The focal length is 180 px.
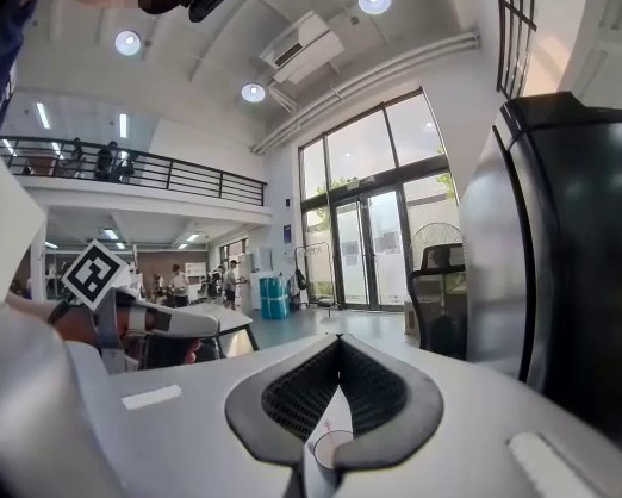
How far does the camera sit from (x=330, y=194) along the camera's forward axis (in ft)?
13.110

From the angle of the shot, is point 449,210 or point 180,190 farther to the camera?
point 180,190

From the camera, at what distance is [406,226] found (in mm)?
2854

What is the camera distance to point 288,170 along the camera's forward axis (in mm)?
4624

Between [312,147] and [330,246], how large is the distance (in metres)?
2.766

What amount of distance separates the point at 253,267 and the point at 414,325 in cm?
431.8

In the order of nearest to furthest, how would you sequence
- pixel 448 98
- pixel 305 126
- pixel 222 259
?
pixel 448 98 < pixel 305 126 < pixel 222 259

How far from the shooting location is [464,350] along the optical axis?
696 mm

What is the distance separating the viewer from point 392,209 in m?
3.071

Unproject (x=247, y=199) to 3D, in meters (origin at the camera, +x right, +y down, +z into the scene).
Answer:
(-1.789, -1.360, 4.889)

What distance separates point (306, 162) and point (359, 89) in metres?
2.218

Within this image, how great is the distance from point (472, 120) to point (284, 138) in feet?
14.361

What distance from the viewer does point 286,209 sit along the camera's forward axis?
181.91 inches

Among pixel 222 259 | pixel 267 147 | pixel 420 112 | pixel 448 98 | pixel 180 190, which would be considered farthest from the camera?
pixel 222 259

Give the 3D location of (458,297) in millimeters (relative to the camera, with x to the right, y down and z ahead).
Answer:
(825, 282, 802)

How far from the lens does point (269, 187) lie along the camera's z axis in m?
5.147

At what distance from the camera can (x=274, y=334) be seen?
9.218 feet

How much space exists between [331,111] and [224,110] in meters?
2.988

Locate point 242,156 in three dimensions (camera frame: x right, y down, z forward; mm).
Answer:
(-2038, -2645, 4845)

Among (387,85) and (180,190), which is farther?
(180,190)

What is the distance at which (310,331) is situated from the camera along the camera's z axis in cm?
275.5

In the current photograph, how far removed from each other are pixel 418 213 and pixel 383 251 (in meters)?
0.962

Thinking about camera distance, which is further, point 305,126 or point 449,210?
point 305,126
